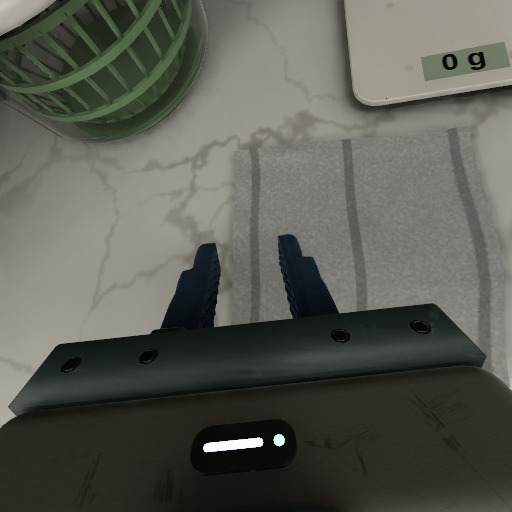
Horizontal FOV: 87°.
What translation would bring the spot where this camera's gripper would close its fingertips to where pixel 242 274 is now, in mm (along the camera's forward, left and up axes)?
(68, 7, -18)

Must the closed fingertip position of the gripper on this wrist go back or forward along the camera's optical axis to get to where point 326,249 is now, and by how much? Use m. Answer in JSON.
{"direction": "forward", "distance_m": 0.059}

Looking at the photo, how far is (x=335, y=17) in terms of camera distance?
27.3cm

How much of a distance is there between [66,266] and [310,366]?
305mm

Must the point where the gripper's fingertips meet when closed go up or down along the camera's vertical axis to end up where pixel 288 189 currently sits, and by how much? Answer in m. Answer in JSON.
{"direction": "up", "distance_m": 0.058}

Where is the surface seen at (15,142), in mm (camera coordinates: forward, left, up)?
(338, 304, 143)

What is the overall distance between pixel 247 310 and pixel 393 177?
16.5cm

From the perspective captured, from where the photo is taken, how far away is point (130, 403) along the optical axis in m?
0.06

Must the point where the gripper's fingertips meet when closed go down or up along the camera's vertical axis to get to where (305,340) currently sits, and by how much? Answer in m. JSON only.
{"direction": "down", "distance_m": 0.024}

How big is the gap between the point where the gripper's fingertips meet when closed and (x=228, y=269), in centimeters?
8.2

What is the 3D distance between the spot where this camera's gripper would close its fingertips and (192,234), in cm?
11.1

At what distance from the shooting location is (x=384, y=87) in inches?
8.91

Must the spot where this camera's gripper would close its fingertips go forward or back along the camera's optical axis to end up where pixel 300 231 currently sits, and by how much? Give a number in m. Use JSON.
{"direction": "forward", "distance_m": 0.067}

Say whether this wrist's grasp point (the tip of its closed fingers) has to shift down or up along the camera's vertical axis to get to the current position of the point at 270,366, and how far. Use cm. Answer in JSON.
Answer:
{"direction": "down", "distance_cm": 2.8}

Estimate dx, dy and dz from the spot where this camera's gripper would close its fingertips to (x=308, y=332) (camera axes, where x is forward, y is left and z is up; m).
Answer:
(-0.092, -0.019, -0.022)

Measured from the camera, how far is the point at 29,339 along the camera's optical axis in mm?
272

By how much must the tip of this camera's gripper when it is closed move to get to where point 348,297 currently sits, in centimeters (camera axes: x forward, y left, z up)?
(4.8, -7.8, -3.4)

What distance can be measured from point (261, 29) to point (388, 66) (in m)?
0.15

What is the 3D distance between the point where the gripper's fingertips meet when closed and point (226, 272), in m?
0.08

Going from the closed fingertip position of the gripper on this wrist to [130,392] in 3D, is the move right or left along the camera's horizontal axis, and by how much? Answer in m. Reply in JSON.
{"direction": "left", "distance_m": 0.024}
